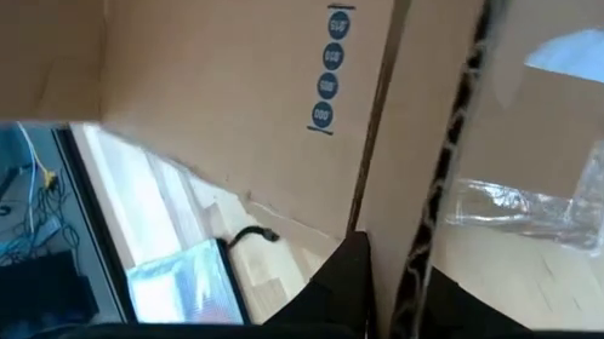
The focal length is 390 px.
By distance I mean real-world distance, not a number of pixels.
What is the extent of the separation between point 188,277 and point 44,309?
6.956 ft

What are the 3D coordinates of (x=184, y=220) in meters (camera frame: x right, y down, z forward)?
(-0.136, 0.061, 0.469)

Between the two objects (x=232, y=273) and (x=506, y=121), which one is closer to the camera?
(x=506, y=121)

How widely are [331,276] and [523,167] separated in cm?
21.6

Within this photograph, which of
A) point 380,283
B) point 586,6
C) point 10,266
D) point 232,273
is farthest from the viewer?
point 10,266

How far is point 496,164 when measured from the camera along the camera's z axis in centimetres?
24.7

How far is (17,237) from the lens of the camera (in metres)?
2.474

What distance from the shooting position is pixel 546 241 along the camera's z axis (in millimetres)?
252

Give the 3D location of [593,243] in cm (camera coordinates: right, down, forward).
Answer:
(18.9, 4.8, 23.6)

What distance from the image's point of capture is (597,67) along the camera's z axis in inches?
8.63

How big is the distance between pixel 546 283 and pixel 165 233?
16.27 inches

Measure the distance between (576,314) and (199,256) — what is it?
361 mm

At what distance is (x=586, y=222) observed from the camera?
0.235 meters

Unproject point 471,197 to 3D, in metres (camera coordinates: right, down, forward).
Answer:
(0.117, 0.020, 0.262)

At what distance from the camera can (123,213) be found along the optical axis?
547mm

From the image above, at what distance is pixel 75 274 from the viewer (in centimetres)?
228.0

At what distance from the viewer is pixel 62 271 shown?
223.8 centimetres

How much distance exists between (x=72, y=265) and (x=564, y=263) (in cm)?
256.4

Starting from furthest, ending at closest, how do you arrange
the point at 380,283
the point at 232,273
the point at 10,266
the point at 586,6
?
1. the point at 10,266
2. the point at 232,273
3. the point at 586,6
4. the point at 380,283

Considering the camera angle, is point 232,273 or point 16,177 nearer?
point 232,273

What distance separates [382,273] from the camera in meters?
0.080

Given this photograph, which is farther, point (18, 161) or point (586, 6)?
point (18, 161)

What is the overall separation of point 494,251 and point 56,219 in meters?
2.611
